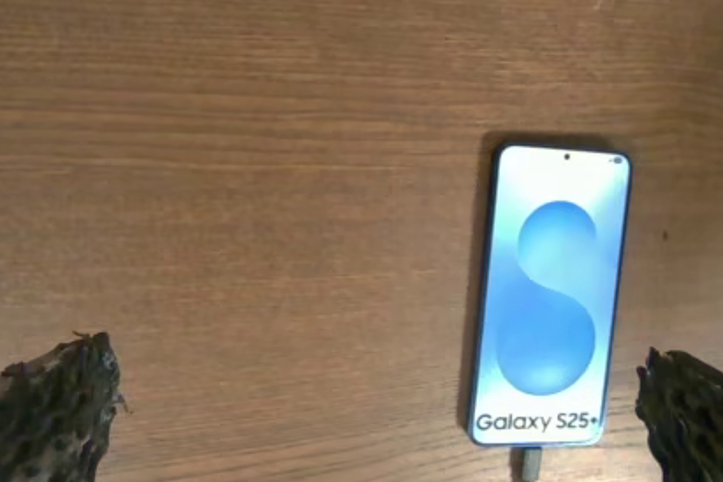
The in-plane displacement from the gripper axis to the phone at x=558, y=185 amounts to 8.6 centimeters to the right and 6.1 centimeters down.
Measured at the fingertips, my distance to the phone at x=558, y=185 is 21.7 centimeters.
